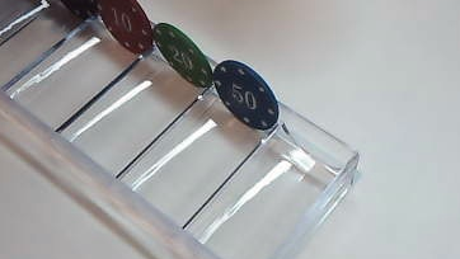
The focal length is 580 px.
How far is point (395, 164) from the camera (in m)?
0.271
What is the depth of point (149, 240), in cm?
25.6
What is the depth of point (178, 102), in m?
0.293
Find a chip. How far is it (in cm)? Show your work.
Location: (242, 88)
Endpoints: (219, 63), (272, 125)
Size in pixels = √((272 - 219)² + (125 - 63)²) = 82 px
Real size ≈ 3.7 cm
Distance from the camera = focal length × real size / size in pixels = 580 × 3.7 / 82 = 26.2 cm
